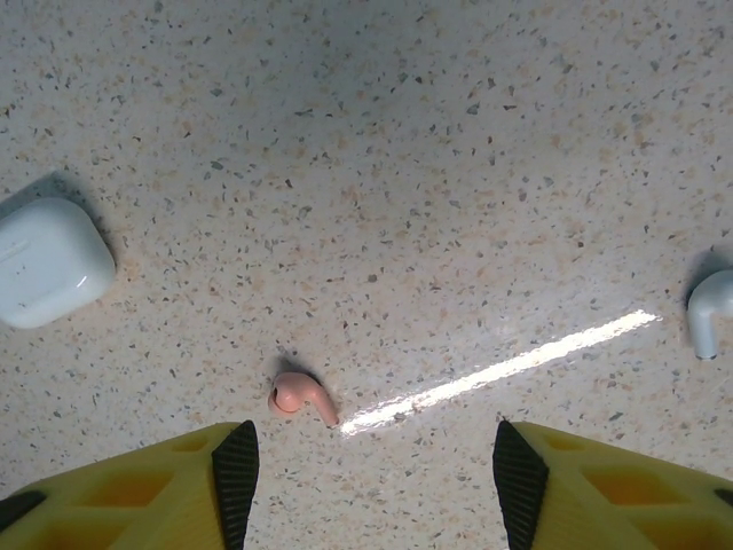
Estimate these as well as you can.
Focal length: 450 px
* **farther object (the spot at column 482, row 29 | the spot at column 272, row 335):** The spot at column 272, row 335.
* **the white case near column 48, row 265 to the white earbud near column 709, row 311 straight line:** 24 cm.
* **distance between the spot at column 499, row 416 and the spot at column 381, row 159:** 11 cm.
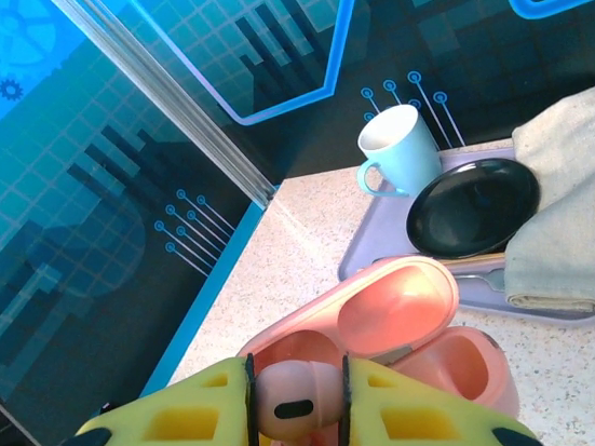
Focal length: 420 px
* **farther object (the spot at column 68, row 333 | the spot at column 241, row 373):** The spot at column 68, row 333.
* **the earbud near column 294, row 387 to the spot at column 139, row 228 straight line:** 70 cm.
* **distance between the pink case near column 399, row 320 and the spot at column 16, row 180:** 66 cm.
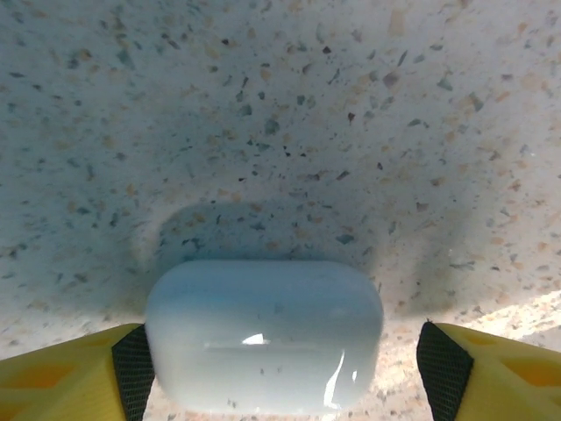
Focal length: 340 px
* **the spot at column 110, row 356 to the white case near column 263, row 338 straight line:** 3 cm.
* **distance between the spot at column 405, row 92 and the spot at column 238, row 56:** 4 cm.
